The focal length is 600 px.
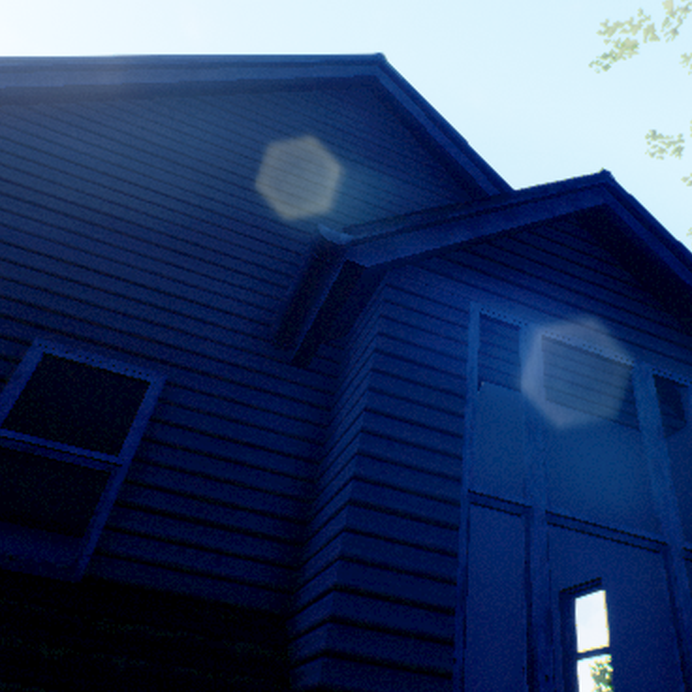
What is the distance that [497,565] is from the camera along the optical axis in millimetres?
10813

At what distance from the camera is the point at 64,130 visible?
626 centimetres

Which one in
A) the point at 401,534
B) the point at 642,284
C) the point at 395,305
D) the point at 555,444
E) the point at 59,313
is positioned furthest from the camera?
the point at 555,444

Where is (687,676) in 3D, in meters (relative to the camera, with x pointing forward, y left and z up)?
(4.29, -2.40, -2.27)

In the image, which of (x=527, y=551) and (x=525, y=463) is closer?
(x=527, y=551)

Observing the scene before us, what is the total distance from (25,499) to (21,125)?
9.65 metres

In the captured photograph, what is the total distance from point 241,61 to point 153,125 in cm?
129

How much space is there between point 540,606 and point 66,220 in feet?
16.7

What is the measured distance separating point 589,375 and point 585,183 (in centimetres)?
234

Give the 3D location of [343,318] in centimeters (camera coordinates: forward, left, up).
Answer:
(567, 0, 28)

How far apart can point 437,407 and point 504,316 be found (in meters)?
1.23

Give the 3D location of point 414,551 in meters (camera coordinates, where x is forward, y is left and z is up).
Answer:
(4.08, -0.47, -1.30)

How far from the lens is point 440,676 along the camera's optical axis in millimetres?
3788

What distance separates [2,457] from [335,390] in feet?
33.6

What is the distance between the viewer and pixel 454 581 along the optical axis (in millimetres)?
4069

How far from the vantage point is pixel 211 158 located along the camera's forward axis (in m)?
6.69

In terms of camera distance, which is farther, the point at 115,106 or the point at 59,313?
the point at 115,106

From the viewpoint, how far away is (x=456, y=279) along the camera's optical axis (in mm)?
5374

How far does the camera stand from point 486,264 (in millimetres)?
5597

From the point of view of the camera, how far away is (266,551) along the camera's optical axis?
16.3 feet

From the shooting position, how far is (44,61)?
5.96 metres

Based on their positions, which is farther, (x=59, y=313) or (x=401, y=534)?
(x=59, y=313)

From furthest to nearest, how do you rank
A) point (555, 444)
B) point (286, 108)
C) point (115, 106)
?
point (555, 444), point (286, 108), point (115, 106)
